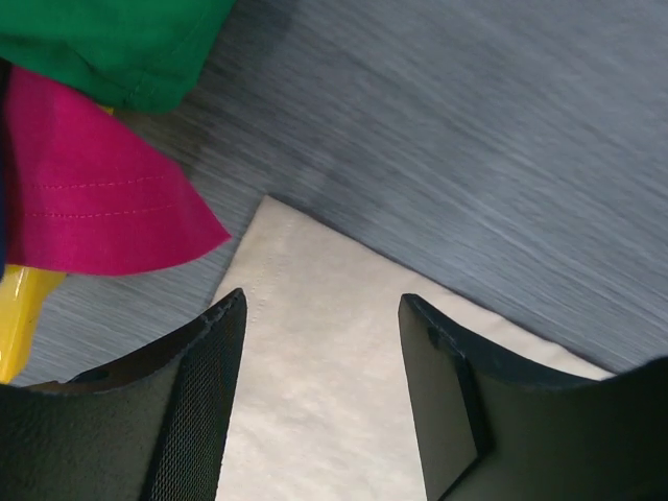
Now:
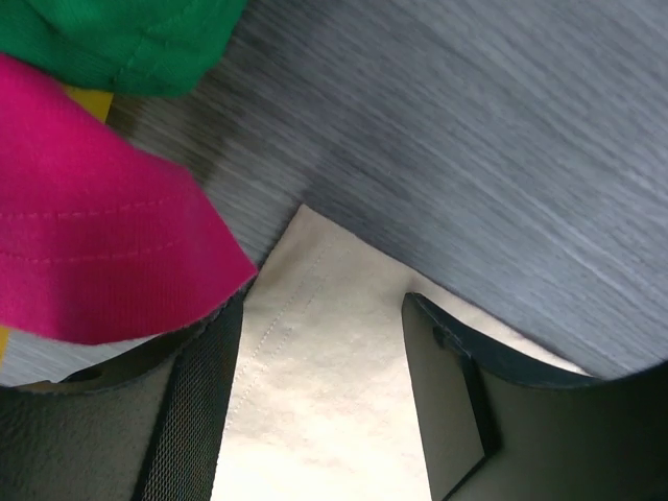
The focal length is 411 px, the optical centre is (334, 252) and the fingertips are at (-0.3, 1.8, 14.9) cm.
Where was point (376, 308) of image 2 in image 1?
[333, 277]
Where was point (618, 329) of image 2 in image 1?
[528, 281]
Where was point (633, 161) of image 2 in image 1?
[516, 145]
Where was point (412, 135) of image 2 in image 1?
[346, 135]
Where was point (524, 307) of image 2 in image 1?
[451, 268]
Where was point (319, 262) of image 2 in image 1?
[283, 241]
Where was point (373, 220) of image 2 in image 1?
[322, 204]
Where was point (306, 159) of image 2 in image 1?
[265, 158]
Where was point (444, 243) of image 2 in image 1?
[381, 220]
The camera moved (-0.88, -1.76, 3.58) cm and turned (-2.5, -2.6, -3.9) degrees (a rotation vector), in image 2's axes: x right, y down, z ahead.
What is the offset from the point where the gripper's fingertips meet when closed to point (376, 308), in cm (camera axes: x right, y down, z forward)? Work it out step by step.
Same point in image 1: (333, 277)
Lens distortion: small
Corrected for the turn = (333, 277) rotated by (2.5, 2.6, 3.9) degrees = (351, 260)
Parallax in y = 260 - 308 = -48 px
Pixels from centre = 260 - 252 = 8 px
Depth = (focal length * move down - pixels from centre * move ahead) / parallax = (411 * (-1.76) - 8 * 3.58) / (-48) = (-723.36 - 28.64) / (-48) = -752 / (-48) = 15.7 cm
Right of the camera = (x - centre x) * depth / focal length = (376 - 334) * 15.7 / 411 = 1.6 cm
Down from the camera = (y - centre y) * depth / focal length = (308 - 252) * 15.7 / 411 = 2.1 cm
From the fingertips = (right, down, depth) - fingertips = (1.6, 2.1, 15.7) - (-0.3, 1.8, 14.9) = (1.9, 0.3, 0.8) cm
Would the fingertips close on that exact spot? yes
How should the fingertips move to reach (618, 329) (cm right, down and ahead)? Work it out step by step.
Same point in image 1: (528, 281)
Lens distortion: small
Corrected for the turn = (528, 281) rotated by (2.5, 2.6, 3.9) degrees = (549, 278)
Parallax in x = 549 - 618 = -69 px
Pixels from centre = 549 - 334 = 215 px
Depth = (focal length * move right - pixels from centre * move ahead) / parallax = (411 * (-0.88) - 215 * 3.58) / (-69) = (-361.68 - 769.7) / (-69) = -1131.38 / (-69) = 16.4 cm
Right of the camera ~ 11.5 cm
Down from the camera ~ 3.1 cm
From the fingertips = (right, down, depth) - fingertips = (11.5, 3.1, 16.4) - (-0.3, 1.8, 14.9) = (11.8, 1.3, 1.5) cm
Would the fingertips close on that exact spot? no
